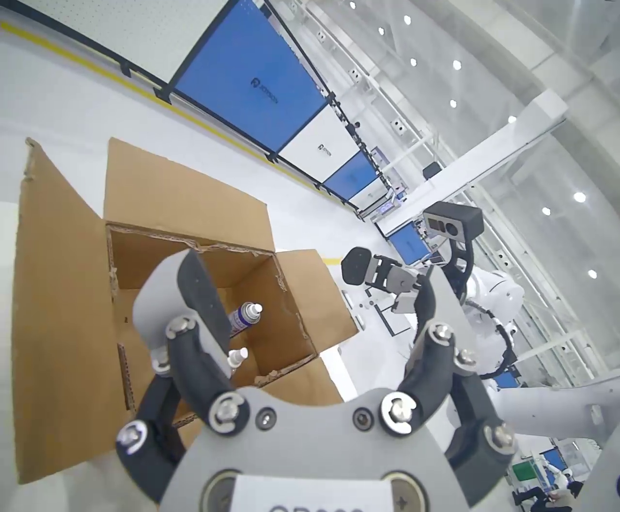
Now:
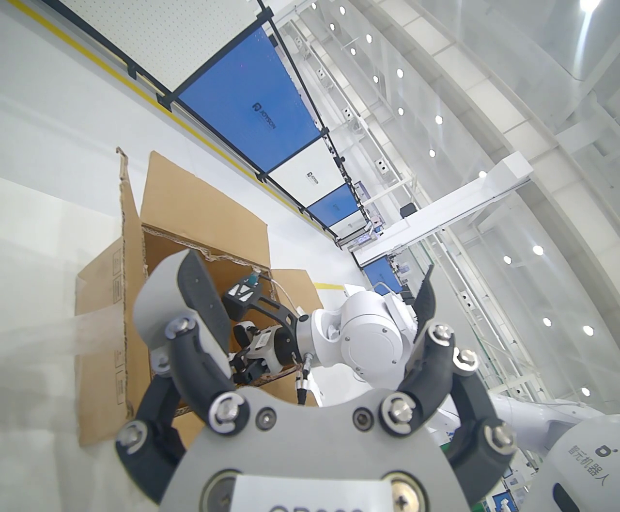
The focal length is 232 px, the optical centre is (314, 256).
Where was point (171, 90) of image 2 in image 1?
[167, 81]
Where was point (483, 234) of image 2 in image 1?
[517, 186]
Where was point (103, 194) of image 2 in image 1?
hidden
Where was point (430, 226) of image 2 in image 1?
[458, 184]
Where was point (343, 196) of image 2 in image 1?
[359, 165]
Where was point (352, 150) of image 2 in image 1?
[364, 113]
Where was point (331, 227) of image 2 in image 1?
[351, 199]
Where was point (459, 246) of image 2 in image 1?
[492, 202]
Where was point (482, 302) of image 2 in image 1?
[520, 260]
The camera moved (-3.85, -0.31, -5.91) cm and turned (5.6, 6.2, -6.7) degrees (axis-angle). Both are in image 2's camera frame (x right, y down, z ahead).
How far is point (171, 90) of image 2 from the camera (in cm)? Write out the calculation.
In image 1: (167, 81)
Lens distortion: too large to triangulate
Depth by eye ≈ 184.8 cm
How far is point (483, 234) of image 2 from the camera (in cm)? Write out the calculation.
In image 1: (517, 186)
Lens distortion: too large to triangulate
Depth by eye ≈ 603.9 cm
